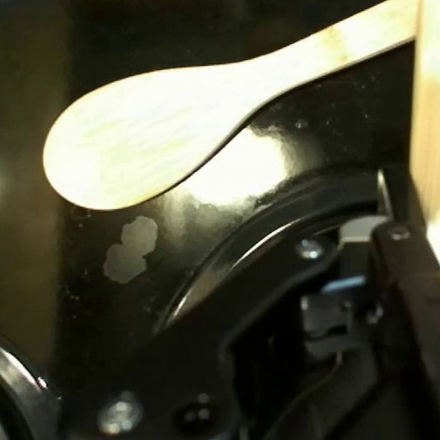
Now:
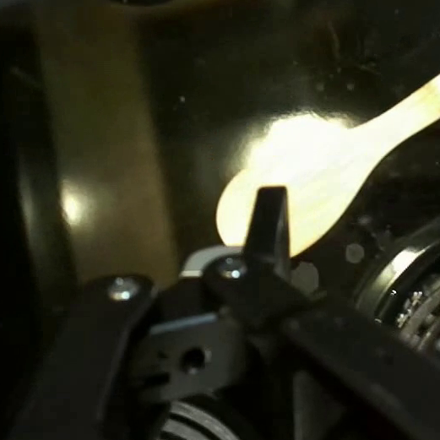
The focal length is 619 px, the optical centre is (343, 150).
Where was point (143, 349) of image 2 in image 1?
on the gripper
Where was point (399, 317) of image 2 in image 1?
hidden
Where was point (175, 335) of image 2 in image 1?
on the gripper
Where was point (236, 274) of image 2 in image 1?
on the gripper
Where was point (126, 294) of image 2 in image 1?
on the gripper
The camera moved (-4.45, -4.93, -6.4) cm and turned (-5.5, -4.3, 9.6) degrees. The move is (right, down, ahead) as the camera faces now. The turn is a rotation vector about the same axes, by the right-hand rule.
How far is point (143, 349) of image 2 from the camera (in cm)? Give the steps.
Match in image 1: it moves with the camera, so can't triangulate
Depth ≈ 10.1 cm
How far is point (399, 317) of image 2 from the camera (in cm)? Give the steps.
Match in image 1: hidden, so can't triangulate
Depth ≈ 35.5 cm
